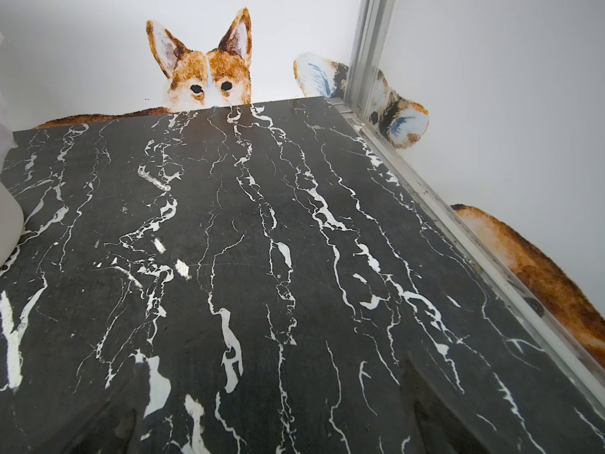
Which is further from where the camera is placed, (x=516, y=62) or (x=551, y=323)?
(x=516, y=62)

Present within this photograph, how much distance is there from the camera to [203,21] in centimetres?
34.3

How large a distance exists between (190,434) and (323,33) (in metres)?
0.481

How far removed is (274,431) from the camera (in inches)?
5.55

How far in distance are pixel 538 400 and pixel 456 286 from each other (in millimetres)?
75

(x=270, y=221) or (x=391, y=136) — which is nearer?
(x=270, y=221)

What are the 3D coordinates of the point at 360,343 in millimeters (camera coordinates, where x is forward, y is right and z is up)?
(179, 39, -75)

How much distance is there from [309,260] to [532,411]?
0.529 feet

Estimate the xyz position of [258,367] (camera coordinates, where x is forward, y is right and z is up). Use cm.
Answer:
(16.1, -3.0, -8.5)

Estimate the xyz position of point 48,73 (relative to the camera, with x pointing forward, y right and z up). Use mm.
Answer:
(316, -353, 199)

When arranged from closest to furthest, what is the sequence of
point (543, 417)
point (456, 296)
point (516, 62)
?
point (543, 417), point (456, 296), point (516, 62)

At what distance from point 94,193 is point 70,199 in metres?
0.022

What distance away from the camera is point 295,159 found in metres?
0.313

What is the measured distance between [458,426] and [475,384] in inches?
5.25

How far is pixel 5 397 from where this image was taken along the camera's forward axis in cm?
13.2

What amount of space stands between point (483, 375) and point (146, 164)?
1.171 ft

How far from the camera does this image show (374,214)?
0.264 metres

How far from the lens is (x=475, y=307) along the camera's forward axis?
0.208 metres

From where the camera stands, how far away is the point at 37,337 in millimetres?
154

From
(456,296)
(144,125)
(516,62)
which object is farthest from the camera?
(144,125)

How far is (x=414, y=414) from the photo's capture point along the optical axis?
0.081m

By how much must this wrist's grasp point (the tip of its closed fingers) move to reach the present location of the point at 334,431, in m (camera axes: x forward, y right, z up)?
(0.052, 0.023, -0.056)

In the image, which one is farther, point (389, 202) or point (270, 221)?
point (389, 202)

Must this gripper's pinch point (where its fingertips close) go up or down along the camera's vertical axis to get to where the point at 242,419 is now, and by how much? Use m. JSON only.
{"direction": "down", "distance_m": 0.051}

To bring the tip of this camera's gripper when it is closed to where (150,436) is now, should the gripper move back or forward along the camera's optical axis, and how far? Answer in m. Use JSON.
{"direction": "back", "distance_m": 0.031}

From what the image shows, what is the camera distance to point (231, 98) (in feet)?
1.367

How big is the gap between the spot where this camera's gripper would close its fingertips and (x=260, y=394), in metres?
0.075
